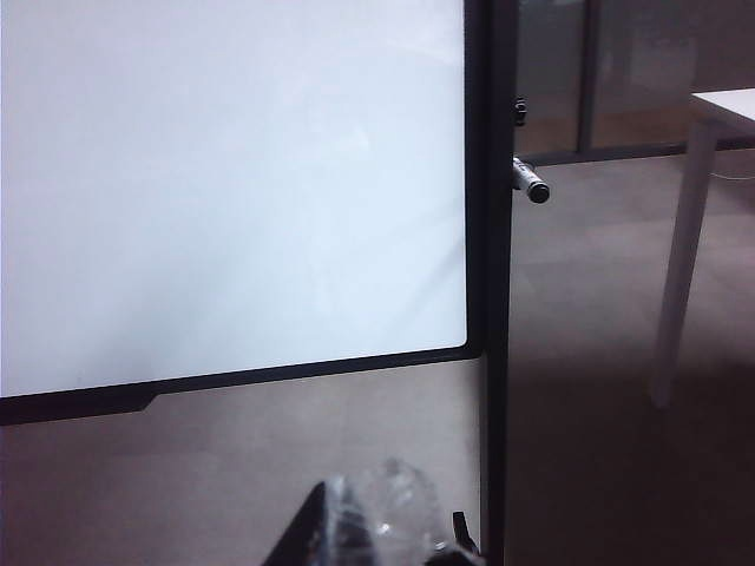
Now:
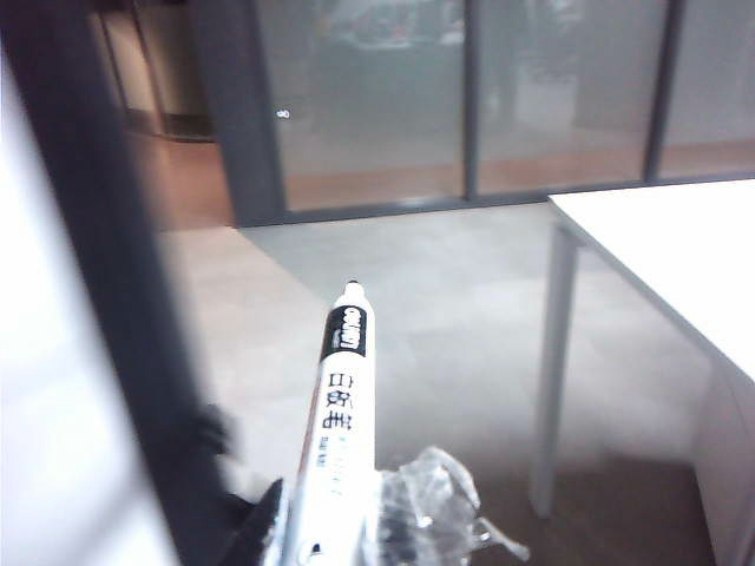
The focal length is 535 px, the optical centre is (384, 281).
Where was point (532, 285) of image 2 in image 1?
[649, 227]
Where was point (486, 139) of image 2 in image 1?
[601, 91]
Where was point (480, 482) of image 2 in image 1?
[600, 380]
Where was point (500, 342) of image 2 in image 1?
[616, 273]
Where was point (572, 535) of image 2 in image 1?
[691, 424]
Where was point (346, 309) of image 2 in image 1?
out of view
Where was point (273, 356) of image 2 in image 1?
hidden
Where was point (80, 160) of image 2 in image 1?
out of view
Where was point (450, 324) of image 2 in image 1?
[565, 259]
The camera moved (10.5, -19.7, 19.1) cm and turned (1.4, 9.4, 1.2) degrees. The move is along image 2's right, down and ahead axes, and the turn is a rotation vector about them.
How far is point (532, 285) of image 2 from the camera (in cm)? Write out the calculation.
Match in image 1: (649, 227)
Lens distortion: small
Without the rotation = (649, 227) rotated by (-1.4, -9.4, -1.2) degrees = (546, 239)
Parallax in y = 239 − 285 = -46 px
Pixels from centre = 239 − 281 = -42 px
Depth = (focal length × move down − pixels from centre × move ahead) ÷ parallax = (535 × (-19.7) − (-42) × 19.1) ÷ (-46) = (-10539.5 − (-802.2)) ÷ (-46) = -9737.3 ÷ (-46) = 211.7 cm
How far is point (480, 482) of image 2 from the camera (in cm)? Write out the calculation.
Match in image 1: (600, 380)
Lens distortion: small
Without the rotation = (600, 380) rotated by (-1.4, -9.4, -1.2) degrees = (506, 385)
Parallax in y = 385 − 482 = -97 px
Pixels from centre = 385 − 281 = 104 px
Depth = (focal length × move down − pixels from centre × move ahead) ÷ parallax = (535 × (-19.7) − 104 × 19.1) ÷ (-97) = (-10539.5 − 1986.4) ÷ (-97) = -12525.9 ÷ (-97) = 129.1 cm
